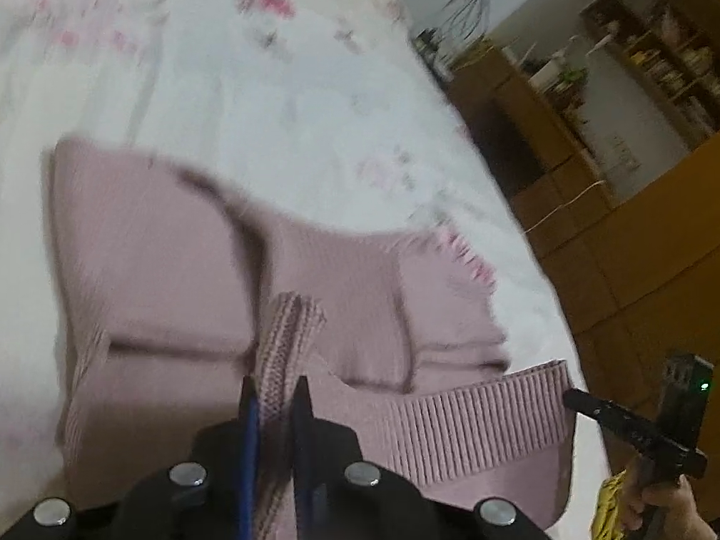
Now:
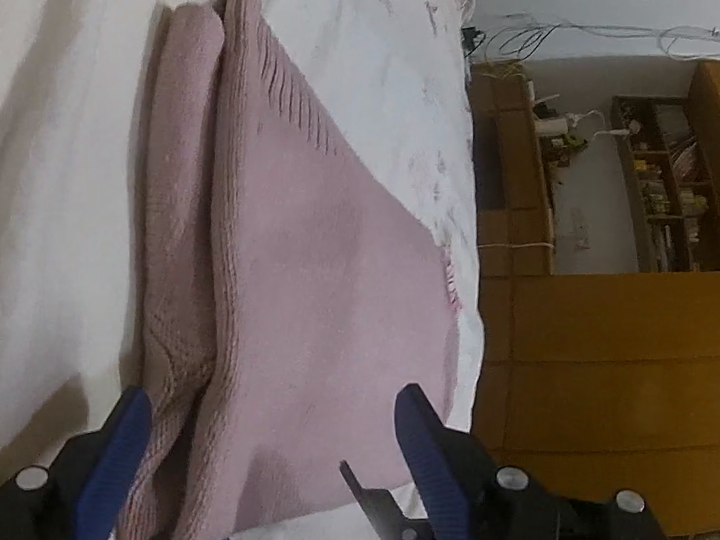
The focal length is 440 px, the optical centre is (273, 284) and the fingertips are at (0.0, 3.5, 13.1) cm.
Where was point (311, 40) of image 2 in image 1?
[194, 123]
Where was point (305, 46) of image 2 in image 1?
[188, 131]
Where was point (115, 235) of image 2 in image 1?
[39, 334]
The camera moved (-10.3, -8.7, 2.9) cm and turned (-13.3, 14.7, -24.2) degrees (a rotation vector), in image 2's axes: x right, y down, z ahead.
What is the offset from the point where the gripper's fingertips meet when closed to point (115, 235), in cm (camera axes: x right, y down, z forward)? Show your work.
In image 1: (39, 334)
Lens distortion: too large to triangulate
Depth by eye ~ 12.5 cm
Right of the camera ~ -4.7 cm
Down from the camera ~ -1.5 cm
From the fingertips = (right, down, depth) - fingertips = (-4.7, -1.5, 12.5) - (0.0, 3.5, 13.1) = (-4.7, -5.0, -0.6) cm
Would closing now pinch that exact spot? no
